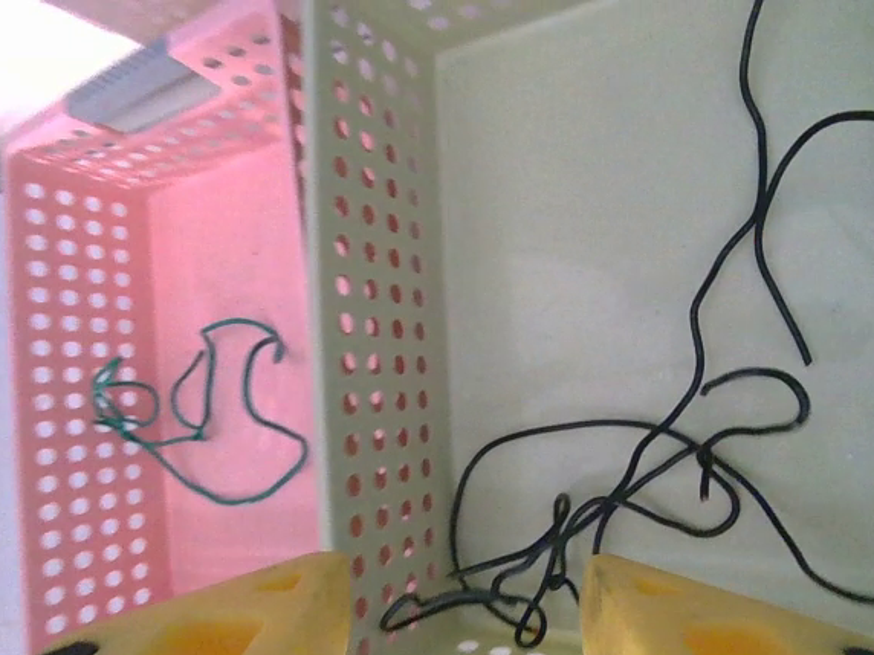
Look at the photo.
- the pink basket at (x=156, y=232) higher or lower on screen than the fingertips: higher
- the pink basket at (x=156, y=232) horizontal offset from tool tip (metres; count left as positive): +0.196
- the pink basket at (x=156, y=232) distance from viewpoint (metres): 0.380
